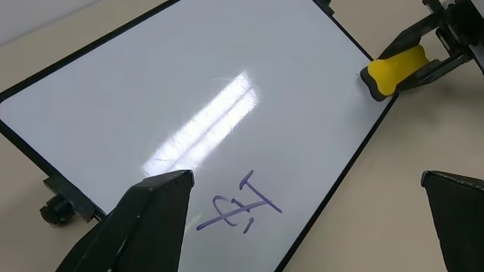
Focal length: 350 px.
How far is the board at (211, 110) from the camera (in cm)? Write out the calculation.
True size ≈ 20.6 cm
Endpoints: (120, 28), (321, 209)
Apparent size = sqrt((321 - 120)^2 + (209 - 28)^2) = 270 px
Depth = focal length * true size / apparent size = 350 * 20.6 / 270 = 26.7 cm
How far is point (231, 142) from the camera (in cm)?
26.5
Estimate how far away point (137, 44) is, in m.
0.258
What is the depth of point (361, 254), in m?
0.260
